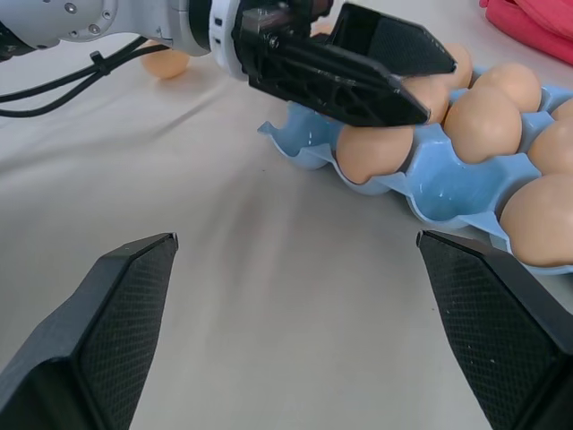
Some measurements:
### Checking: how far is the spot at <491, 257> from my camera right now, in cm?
About 7.4cm

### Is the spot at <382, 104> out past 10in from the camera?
No

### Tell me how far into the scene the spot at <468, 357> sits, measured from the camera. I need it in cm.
About 7.7cm

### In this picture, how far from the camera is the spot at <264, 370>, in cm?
About 15.7cm

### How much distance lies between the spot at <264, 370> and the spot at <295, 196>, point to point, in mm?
About 106mm

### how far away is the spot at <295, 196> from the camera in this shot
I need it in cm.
About 22.4cm

